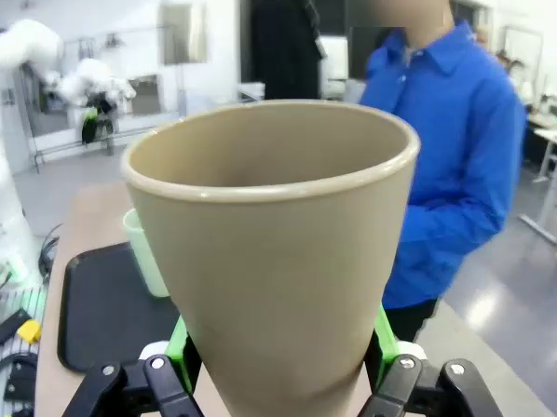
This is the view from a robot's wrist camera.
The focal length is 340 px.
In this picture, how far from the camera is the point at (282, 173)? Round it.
It's 0.13m away.
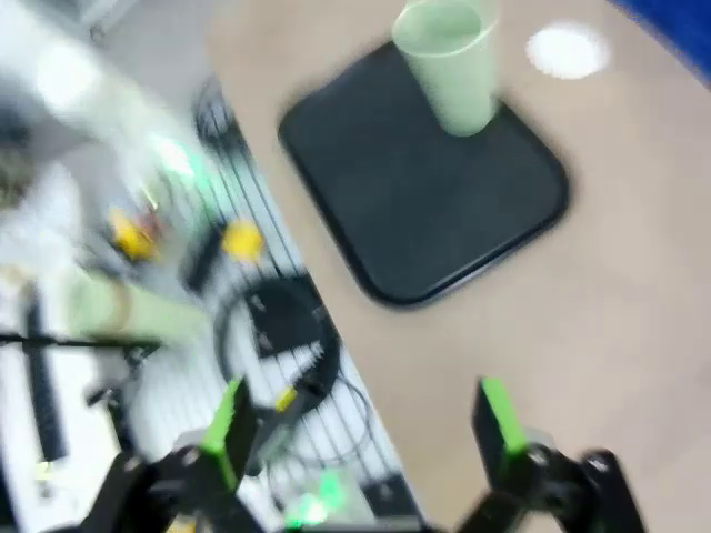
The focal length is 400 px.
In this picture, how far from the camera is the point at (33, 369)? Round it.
It's 0.71m away.
